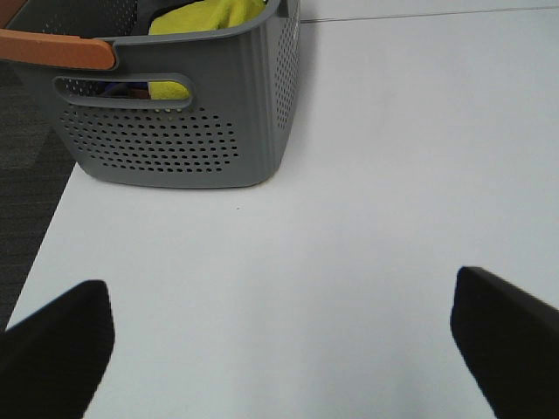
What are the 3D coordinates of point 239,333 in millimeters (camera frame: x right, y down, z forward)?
(-32, 120, 365)

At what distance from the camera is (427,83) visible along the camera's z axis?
0.564m

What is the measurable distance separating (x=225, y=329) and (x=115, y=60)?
0.771 feet

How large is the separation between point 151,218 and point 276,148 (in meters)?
0.149

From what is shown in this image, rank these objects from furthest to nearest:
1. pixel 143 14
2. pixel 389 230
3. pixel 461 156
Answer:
1. pixel 143 14
2. pixel 461 156
3. pixel 389 230

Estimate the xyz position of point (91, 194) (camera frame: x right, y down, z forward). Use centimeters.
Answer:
(-20.7, 0.4, 48.1)

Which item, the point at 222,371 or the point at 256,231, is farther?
the point at 256,231

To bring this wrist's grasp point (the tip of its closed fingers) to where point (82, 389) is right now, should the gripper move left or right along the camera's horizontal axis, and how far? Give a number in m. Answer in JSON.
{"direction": "left", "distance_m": 0.047}

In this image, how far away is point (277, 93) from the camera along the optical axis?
41.3cm

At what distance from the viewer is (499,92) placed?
544 millimetres

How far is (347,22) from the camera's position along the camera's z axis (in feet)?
2.200

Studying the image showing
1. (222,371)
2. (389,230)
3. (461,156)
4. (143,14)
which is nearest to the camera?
(222,371)

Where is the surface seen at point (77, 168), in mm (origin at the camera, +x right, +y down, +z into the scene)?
(-235, -25, 508)

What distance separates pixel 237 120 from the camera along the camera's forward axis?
1.269 ft

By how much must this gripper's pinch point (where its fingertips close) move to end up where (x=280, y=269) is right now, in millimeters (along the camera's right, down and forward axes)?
(3, 42, 282)

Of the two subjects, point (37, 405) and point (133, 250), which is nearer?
point (37, 405)

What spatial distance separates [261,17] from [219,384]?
0.287 m

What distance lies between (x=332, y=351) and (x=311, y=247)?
0.327 feet

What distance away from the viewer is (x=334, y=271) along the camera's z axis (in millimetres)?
397

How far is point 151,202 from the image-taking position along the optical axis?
1.531ft

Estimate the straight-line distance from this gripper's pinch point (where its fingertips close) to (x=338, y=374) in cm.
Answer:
25.1

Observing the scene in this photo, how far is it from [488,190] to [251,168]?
9.62 inches

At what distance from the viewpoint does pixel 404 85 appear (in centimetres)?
56.2

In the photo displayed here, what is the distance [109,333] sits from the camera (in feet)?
0.390

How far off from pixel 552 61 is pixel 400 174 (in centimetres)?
30.0

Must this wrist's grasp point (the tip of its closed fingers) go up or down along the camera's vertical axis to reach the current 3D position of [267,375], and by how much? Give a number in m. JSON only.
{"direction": "down", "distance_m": 0.115}

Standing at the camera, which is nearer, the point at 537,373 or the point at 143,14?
the point at 537,373
